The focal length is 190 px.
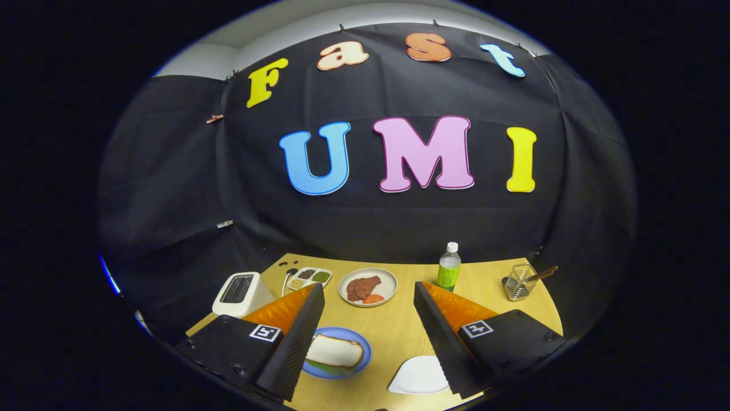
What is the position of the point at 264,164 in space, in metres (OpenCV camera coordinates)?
(-0.523, -0.278, 0.795)

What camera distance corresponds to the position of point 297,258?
2.821ft

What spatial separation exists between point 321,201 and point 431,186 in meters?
0.446

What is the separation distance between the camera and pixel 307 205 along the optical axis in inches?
31.61

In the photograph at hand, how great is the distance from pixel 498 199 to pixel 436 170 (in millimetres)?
272

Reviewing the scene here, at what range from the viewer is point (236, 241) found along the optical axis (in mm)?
967

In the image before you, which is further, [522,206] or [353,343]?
[522,206]

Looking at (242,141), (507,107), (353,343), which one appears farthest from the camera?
(242,141)

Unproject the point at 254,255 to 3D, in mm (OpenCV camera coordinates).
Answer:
(-746, 313, 1013)

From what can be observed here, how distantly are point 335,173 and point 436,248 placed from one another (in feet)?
1.718

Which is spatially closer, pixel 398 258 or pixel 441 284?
pixel 441 284

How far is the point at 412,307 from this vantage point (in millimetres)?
483

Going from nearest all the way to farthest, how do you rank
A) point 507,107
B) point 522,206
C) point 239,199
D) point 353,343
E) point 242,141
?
point 353,343
point 507,107
point 522,206
point 242,141
point 239,199

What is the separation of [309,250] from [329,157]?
534mm

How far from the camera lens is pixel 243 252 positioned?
98.9 cm

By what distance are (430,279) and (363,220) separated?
14.63 inches

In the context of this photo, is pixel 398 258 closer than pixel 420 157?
No

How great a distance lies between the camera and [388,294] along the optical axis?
1.807 ft

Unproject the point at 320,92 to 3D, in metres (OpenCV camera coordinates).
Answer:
(-0.204, -0.574, 0.602)

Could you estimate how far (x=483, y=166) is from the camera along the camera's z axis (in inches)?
21.72

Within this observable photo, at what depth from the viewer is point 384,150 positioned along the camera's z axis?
62.8cm

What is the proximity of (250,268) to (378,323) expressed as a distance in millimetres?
998

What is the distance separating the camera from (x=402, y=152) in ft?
2.005
